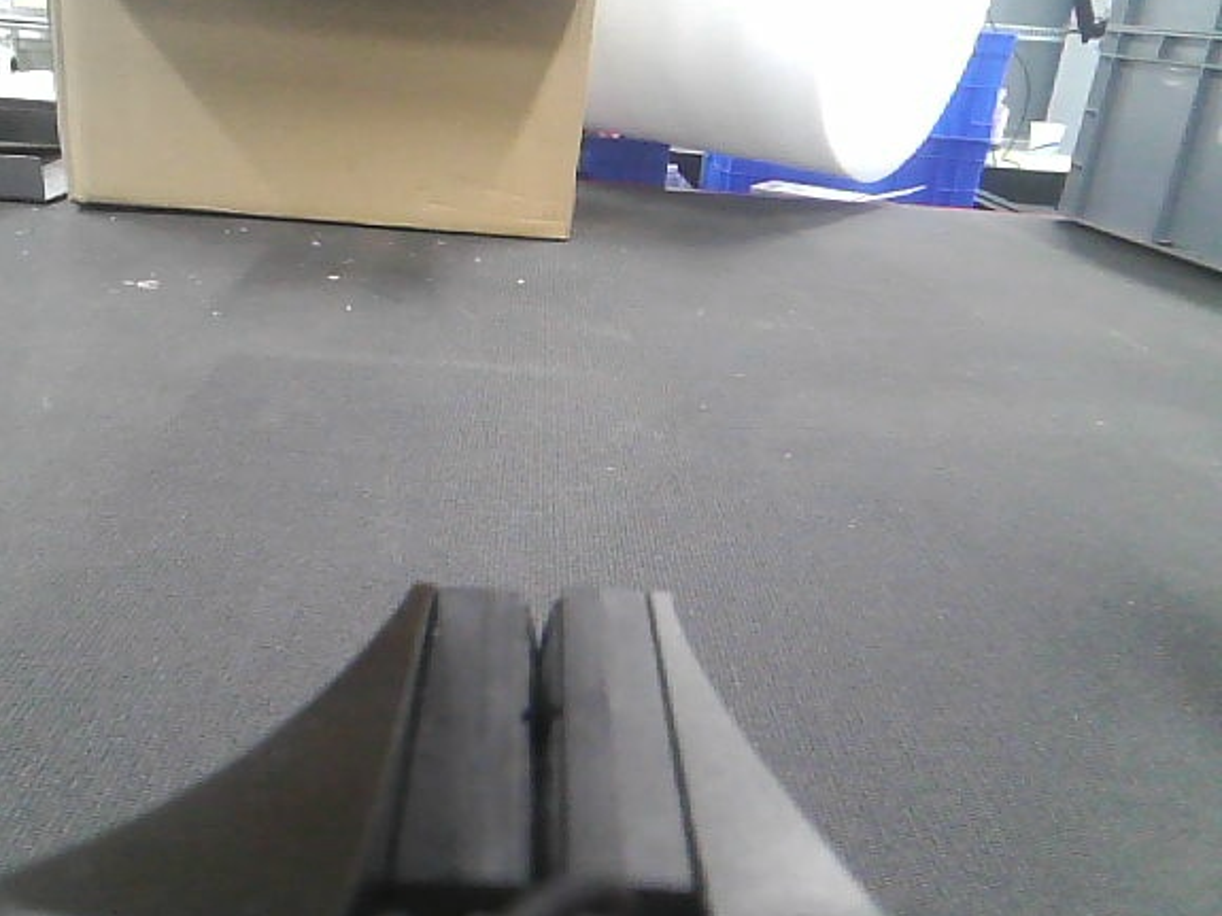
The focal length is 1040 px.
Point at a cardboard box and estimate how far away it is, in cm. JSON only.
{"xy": [360, 98], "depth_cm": 91.5}
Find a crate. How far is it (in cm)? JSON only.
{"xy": [611, 158], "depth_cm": 134.1}
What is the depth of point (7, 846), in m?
0.260
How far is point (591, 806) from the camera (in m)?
0.078
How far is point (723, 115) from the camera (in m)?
1.111
